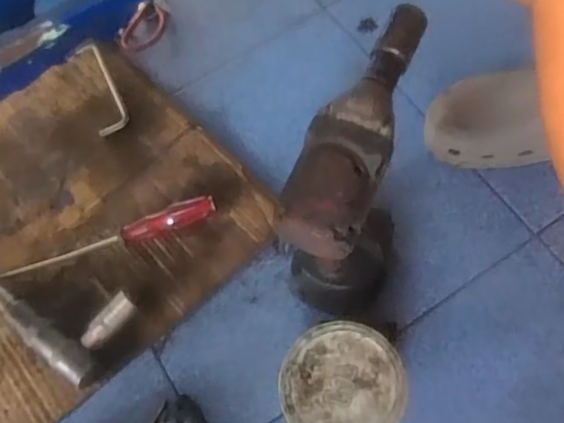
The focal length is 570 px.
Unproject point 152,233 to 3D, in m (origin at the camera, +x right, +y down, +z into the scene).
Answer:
(-0.139, 0.024, 0.617)

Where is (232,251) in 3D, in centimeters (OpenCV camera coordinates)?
(-5.4, 4.3, 61.8)

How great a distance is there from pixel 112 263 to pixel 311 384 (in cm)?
26.6

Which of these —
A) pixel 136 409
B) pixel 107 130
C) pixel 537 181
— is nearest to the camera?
pixel 136 409

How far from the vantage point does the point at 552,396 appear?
0.529 m

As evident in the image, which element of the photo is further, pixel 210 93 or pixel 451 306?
pixel 210 93

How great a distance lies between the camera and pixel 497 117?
59.5cm

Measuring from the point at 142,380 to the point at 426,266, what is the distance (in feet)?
1.031

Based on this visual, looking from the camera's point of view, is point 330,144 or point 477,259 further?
point 477,259

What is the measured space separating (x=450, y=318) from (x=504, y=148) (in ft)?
0.634

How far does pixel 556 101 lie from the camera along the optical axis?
0.209m

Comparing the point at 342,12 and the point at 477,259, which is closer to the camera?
the point at 477,259

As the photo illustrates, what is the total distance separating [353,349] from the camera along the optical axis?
47.5 centimetres

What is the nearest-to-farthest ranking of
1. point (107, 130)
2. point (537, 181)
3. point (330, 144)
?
point (330, 144)
point (537, 181)
point (107, 130)

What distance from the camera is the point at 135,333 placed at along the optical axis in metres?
0.582

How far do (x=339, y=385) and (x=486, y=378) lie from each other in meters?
0.173

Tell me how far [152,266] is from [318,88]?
0.304 m

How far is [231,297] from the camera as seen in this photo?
604 millimetres

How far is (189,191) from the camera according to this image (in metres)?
0.649

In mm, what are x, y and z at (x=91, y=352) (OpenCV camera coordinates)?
(-188, 139, 570)

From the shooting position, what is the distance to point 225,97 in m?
0.718

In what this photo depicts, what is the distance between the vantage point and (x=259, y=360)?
0.578 metres

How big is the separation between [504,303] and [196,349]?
0.320m
